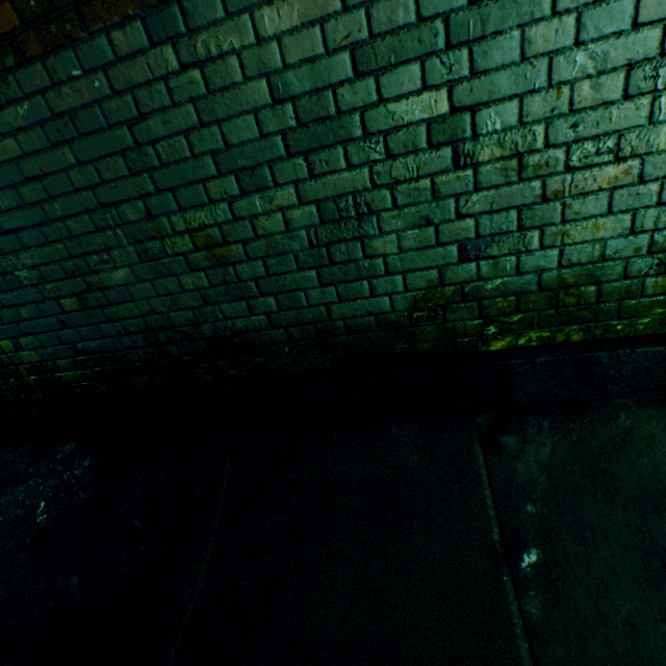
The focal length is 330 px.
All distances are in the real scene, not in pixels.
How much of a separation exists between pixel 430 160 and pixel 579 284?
32.1 inches

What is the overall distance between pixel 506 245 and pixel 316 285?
831 mm

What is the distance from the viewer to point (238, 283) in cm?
164

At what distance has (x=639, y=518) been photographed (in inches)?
47.8

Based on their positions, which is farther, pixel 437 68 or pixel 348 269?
pixel 348 269

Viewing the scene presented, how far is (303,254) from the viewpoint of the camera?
152 cm

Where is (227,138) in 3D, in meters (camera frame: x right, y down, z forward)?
(-0.43, -0.78, 1.34)

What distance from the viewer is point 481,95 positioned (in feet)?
3.80

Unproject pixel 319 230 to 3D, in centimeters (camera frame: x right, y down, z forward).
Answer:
(-6, -45, 146)

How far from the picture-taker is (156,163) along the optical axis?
143 centimetres

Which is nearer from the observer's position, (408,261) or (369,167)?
(369,167)

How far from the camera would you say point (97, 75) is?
4.27 ft

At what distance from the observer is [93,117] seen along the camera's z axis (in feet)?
4.52

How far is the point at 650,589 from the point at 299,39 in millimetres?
2197

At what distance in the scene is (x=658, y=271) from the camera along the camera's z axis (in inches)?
52.5

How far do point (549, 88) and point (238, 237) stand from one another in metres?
1.29

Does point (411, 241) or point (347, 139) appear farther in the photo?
point (411, 241)

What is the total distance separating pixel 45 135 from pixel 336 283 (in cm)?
141

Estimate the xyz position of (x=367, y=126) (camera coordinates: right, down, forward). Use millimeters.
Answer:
(131, -776, 1251)

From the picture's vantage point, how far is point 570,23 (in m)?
1.04

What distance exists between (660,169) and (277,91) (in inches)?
55.3
